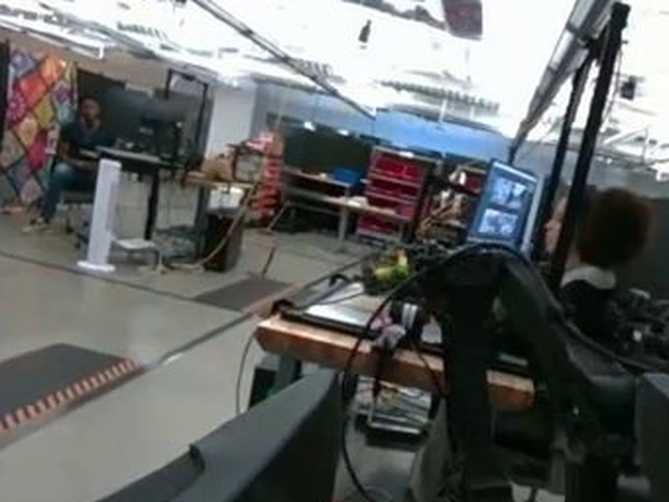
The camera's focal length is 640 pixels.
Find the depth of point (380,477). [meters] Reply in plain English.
Looks like 2.5 m.
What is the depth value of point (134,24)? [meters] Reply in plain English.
6.1 m from the camera.
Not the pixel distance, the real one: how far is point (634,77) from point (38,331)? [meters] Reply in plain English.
Straight line: 4.6 m.
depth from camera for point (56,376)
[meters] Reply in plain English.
It's 3.3 m away.
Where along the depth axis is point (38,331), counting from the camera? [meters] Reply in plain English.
The camera is 3.9 m from point (38,331).
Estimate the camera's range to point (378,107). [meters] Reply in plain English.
5.7 m.
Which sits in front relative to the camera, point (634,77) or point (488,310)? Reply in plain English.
Point (488,310) is in front.
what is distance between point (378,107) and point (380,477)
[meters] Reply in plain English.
Roughly 3.9 m.
